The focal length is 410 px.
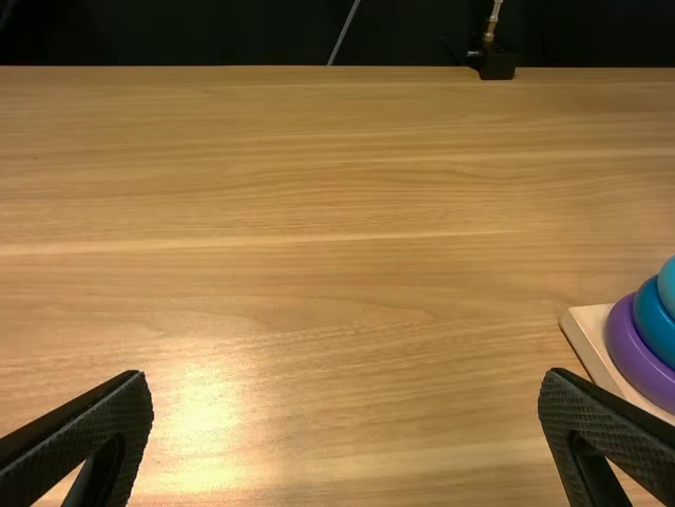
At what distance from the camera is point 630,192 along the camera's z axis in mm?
372

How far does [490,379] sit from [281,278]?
14.6 centimetres

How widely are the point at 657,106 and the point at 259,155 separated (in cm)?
49.9

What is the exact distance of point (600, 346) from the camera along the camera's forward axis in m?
0.229

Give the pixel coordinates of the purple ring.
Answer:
(637,356)

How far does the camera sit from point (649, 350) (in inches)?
7.94

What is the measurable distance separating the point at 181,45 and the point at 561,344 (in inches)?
22.46

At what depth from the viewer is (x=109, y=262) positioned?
286mm

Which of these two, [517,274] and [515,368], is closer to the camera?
[515,368]

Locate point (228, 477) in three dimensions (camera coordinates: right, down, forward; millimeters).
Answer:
(-52, 105, 190)

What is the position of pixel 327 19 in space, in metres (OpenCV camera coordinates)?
(-0.018, -0.313, 0.553)

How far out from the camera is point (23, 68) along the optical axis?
1.722ft

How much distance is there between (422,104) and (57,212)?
391mm

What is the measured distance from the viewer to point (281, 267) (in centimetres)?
28.9

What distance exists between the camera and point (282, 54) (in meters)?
0.570

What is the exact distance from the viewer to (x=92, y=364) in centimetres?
22.9

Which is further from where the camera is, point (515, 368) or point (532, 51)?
point (532, 51)

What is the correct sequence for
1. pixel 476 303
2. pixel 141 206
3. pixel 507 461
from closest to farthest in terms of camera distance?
pixel 507 461 → pixel 476 303 → pixel 141 206
